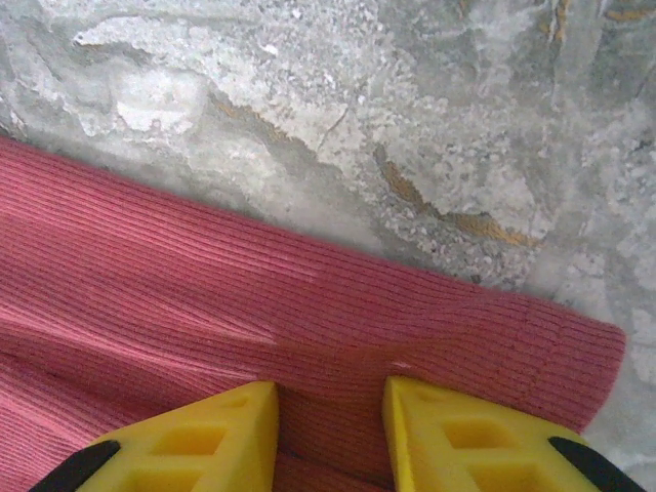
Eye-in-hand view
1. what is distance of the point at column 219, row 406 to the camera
About 7.7 cm from the camera.
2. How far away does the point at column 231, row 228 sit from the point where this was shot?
It's about 9.3 cm away.
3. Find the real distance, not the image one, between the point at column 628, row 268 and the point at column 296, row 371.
Straight line: 7.3 cm.
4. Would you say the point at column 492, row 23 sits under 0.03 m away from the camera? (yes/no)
no
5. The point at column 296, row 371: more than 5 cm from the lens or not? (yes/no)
yes
